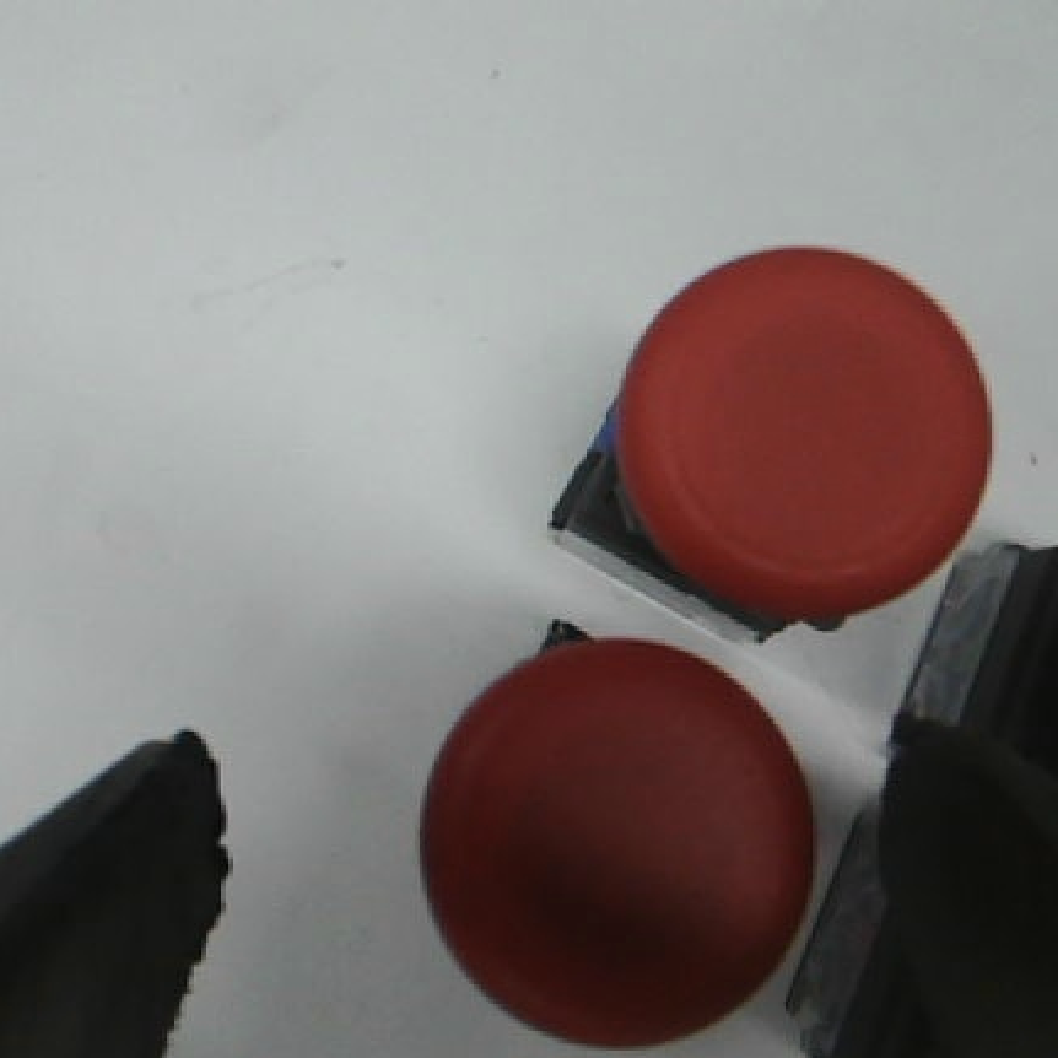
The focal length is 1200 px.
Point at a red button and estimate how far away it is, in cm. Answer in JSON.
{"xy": [622, 833], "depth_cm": 11.5}
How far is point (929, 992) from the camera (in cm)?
11.0
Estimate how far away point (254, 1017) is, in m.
0.182
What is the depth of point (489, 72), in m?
0.202
